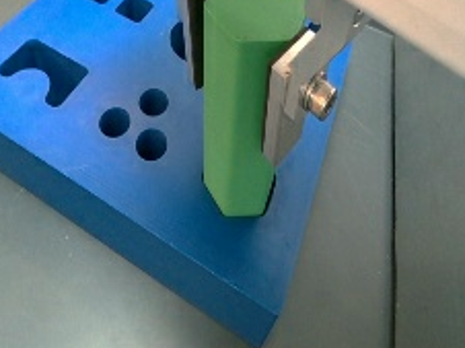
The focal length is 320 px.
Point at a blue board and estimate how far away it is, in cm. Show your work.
Pixel: (85, 99)
Edges: (33, 2), (287, 288)
Size in the image = √((287 - 33)² + (288 - 2)²) = 383 px
True size ≈ 23.5 cm
Distance from the camera = focal length · true size / size in the image = 320 · 23.5 / 383 = 19.6 cm
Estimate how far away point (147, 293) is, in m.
0.20
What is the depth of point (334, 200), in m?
0.25
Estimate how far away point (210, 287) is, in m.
0.17
